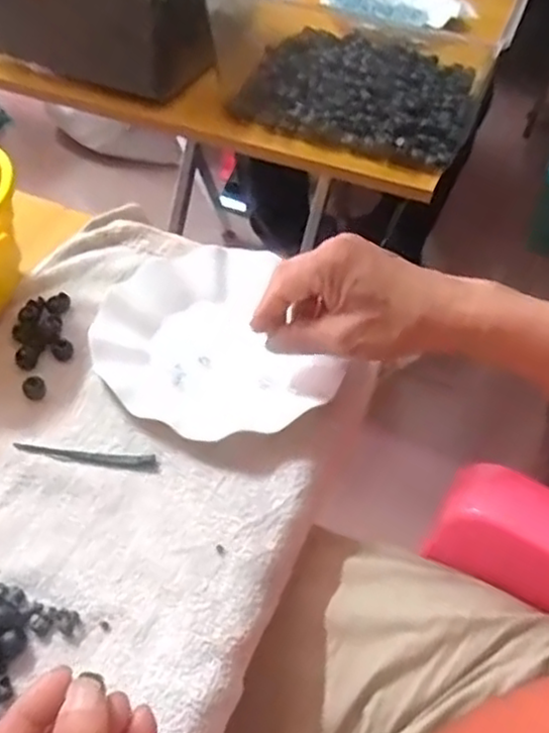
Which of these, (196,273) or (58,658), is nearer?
(58,658)

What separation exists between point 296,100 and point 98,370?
430 mm

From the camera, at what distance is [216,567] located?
0.414 meters

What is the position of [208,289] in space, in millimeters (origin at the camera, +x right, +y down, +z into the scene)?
(-53, -61, 568)

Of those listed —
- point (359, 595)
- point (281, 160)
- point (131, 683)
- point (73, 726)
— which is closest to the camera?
point (73, 726)

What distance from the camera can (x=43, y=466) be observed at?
0.450 m

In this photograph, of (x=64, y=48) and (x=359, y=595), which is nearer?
(x=359, y=595)

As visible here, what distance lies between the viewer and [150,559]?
413mm

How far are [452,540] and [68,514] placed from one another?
25.1 cm

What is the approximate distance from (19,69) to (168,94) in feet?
0.613

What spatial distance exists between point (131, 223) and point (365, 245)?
267mm

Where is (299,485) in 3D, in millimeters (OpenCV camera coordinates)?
(16, 77, 460)

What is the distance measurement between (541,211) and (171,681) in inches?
57.02

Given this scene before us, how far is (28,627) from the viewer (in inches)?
14.96

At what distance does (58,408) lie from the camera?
0.490 metres

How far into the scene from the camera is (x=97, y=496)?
17.37 inches

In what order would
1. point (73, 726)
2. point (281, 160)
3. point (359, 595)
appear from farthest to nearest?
point (281, 160) > point (359, 595) > point (73, 726)

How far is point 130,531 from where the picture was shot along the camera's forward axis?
1.402ft

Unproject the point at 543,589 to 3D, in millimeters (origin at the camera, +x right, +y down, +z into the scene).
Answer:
(174, 144, 467)

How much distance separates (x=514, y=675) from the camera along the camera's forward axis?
0.423 metres

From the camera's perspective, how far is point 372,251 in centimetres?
43.5

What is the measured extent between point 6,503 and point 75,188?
4.647ft

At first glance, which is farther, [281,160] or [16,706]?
[281,160]
